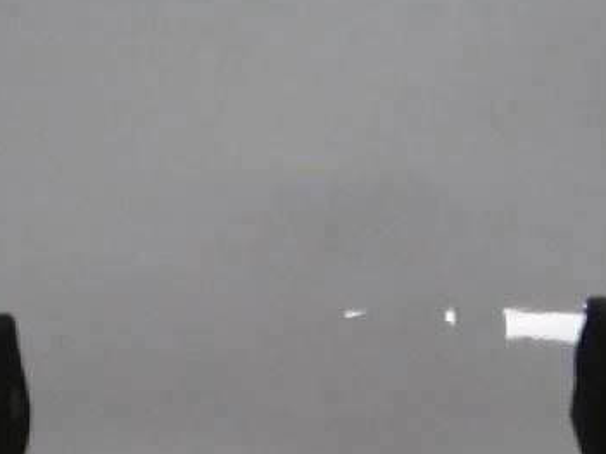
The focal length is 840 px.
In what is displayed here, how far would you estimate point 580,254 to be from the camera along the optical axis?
315 millimetres

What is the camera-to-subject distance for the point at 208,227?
329 mm

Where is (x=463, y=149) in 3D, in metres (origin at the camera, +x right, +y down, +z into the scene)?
(0.060, -0.029, 0.317)

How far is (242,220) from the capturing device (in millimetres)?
328

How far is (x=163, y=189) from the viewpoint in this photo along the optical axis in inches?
13.01

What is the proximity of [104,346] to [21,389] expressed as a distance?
22.6 cm

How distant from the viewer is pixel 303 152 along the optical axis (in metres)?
0.32

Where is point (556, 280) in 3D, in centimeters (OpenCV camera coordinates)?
(9.4, 1.9, 31.6)

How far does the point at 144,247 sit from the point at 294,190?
0.207 feet

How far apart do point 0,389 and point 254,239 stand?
0.22m

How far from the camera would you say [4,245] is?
339mm

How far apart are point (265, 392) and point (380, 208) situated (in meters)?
0.08

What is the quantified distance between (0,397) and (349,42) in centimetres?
23.6

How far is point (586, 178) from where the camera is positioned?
0.31m

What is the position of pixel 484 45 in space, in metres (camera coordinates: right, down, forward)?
(0.068, -0.068, 0.313)

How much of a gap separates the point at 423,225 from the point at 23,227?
0.516 feet

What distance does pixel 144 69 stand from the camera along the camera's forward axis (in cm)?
32.8

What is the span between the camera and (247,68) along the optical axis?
0.32 m
